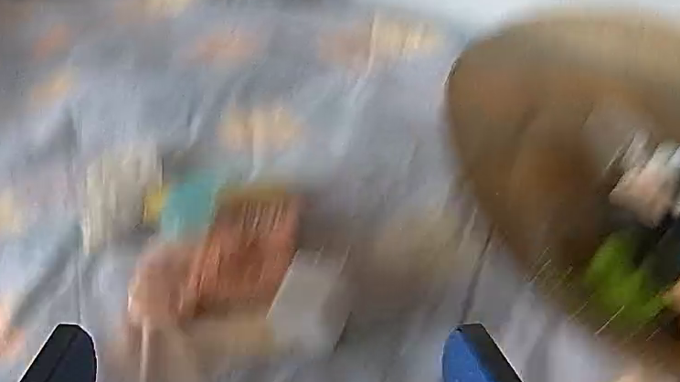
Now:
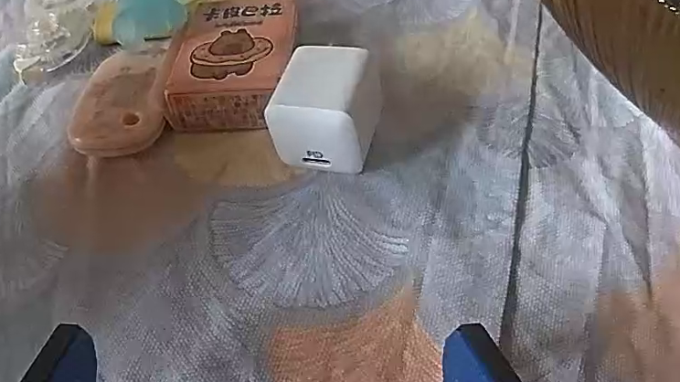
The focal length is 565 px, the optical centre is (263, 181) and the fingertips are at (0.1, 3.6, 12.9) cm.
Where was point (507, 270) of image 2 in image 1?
out of view
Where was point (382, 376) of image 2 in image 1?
out of view
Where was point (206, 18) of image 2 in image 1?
[231, 217]
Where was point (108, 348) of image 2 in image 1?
out of view
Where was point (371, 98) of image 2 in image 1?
[346, 294]
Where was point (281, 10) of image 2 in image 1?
[287, 216]
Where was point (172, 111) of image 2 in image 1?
[203, 298]
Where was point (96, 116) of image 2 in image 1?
[149, 293]
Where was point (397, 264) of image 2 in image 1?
out of view
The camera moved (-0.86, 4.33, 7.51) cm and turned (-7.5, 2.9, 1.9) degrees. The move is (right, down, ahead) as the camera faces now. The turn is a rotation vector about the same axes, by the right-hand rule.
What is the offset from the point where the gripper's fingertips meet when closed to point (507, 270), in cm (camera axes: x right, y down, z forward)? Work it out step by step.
Same point in image 1: out of view, so can't triangulate
Depth by eye ≈ 14.1 cm
Right of the camera ≈ 6.6 cm
Down from the camera ≈ 2.4 cm
Offset = (right, down, depth) - fingertips = (6.6, 2.4, 14.1) - (0.1, 3.6, 12.9) = (6.5, -1.2, 1.2) cm
If I closed now, would that point be between the fingertips? no
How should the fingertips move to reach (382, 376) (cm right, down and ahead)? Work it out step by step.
Same point in image 1: out of view, so can't triangulate
Depth by eye ≈ 12.7 cm
Right of the camera ≈ 2.8 cm
Down from the camera ≈ 4.7 cm
Offset = (right, down, depth) - fingertips = (2.8, 4.7, 12.7) - (0.1, 3.6, 12.9) = (2.7, 1.1, -0.2) cm
If I closed now, would that point be between the fingertips? maybe
